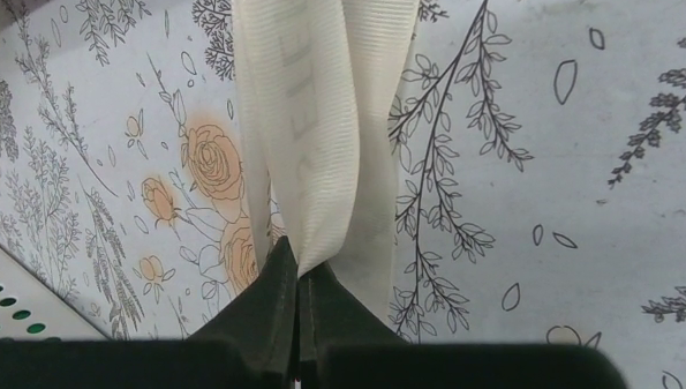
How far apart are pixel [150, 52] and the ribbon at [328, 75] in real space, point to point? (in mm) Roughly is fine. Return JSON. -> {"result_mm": 80}
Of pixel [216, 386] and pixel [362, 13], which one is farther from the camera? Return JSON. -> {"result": "pixel [362, 13]"}
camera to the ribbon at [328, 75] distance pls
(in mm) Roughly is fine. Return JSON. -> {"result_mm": 120}
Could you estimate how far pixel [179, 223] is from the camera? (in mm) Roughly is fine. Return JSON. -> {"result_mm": 186}
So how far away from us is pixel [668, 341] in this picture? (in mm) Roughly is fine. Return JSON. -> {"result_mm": 104}
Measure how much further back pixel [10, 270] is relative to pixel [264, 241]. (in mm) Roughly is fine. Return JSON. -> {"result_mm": 122}
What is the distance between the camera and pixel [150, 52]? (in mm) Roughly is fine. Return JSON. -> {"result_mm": 165}
